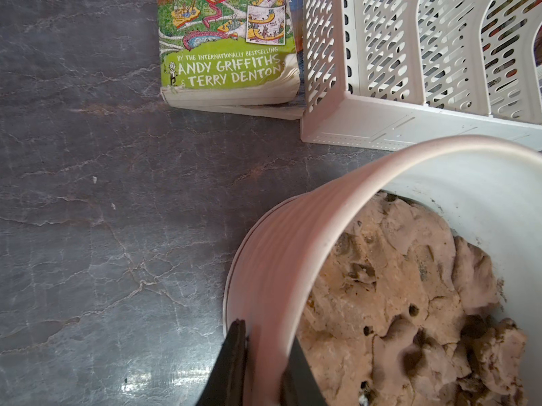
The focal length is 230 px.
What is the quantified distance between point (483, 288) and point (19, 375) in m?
0.35

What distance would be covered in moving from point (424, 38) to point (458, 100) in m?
0.12

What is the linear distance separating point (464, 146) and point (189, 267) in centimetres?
21.7

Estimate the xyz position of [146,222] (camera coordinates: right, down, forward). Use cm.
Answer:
(-12.1, 1.7, 21.5)

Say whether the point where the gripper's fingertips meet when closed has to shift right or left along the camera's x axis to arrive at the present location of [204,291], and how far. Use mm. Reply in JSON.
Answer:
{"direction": "left", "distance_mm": 62}

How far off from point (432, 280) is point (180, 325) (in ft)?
0.69

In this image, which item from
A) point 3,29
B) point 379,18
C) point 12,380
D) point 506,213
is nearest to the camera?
point 506,213

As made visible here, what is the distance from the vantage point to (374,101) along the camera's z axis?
0.647 ft

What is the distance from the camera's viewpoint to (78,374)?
0.19 m

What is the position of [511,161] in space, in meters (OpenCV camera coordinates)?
(0.102, -0.017, 0.101)

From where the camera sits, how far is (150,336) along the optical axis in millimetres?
204

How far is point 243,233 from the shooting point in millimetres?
241

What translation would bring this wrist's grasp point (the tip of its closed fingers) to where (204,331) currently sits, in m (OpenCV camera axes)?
(-0.060, 0.066, 0.122)

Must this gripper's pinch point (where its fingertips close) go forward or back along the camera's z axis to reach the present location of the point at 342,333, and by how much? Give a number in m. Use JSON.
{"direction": "forward", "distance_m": 0.042}

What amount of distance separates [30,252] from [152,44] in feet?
0.72

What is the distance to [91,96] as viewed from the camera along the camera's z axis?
0.705 feet

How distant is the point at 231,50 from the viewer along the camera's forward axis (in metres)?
0.22

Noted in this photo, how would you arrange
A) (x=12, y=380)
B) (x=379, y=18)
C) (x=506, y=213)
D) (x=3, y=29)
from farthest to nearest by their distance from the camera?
1. (x=379, y=18)
2. (x=3, y=29)
3. (x=12, y=380)
4. (x=506, y=213)

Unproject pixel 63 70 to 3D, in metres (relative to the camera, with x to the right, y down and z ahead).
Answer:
(-0.201, -0.120, 0.211)

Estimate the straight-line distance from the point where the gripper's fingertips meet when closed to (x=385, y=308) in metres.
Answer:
0.09

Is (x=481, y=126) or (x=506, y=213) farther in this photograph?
(x=481, y=126)

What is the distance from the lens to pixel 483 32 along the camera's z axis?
314mm

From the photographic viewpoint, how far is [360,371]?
5.48 inches

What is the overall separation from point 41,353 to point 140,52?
0.28 metres

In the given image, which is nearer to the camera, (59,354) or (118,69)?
(59,354)

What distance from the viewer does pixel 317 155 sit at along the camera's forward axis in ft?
0.91
